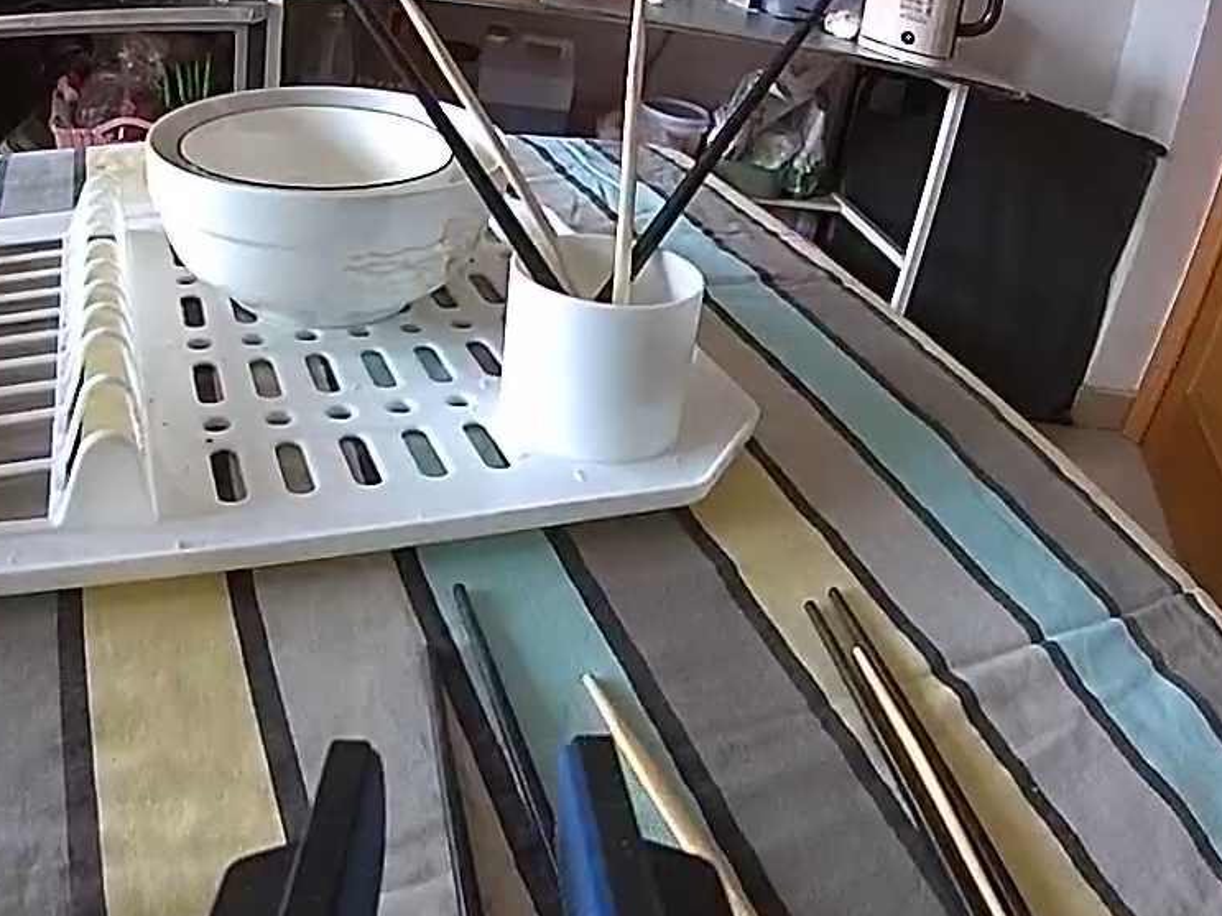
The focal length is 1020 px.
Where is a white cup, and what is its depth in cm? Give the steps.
Position in the image: (592, 382)
Endpoints: (504, 347), (692, 364)
Size in the image = √((692 - 504)² + (364 - 347)²) = 189 px
Actual size ≈ 6.5 cm
Distance = focal length · actual size / size in the image = 1020 · 6.5 / 189 = 35.1 cm
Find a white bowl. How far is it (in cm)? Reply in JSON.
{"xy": [318, 204], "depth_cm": 35.4}
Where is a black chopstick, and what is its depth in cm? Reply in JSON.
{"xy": [510, 226], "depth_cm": 34.6}
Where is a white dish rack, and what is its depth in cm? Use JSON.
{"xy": [17, 405], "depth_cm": 35.4}
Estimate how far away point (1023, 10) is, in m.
1.65
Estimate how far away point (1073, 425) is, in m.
2.00
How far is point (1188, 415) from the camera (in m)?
1.73
